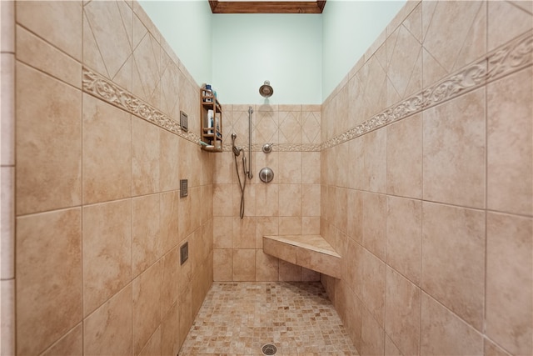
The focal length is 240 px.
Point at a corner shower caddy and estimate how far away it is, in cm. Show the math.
Location: (206, 124)
Edge pixels: (207, 90), (213, 151)
Span in the image = sqrt((213 - 207)**2 + (151 - 90)**2) = 61 px
Physical span ~ 58.0 cm
Depth = focal length * physical span / span in the image = 240 * 58.0 / 61 = 228.2 cm
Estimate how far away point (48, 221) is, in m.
0.86
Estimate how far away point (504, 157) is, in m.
0.88
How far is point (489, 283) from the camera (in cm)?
91.6
